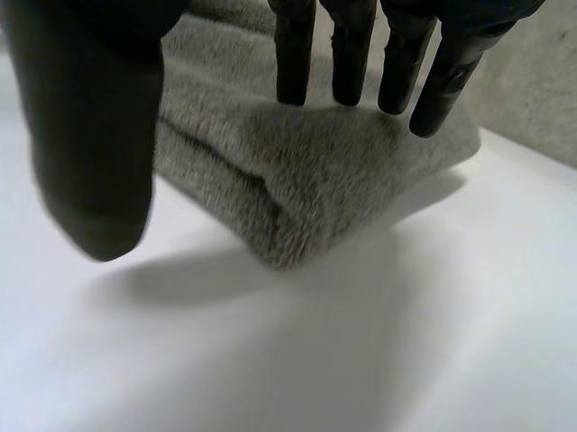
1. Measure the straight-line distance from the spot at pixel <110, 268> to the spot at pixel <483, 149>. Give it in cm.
49.6
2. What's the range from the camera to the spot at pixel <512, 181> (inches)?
17.3
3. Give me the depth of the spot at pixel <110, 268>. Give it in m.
0.257
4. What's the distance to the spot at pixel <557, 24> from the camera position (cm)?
49.9
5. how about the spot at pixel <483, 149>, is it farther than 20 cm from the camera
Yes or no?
Yes
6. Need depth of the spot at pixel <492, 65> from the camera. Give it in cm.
56.3
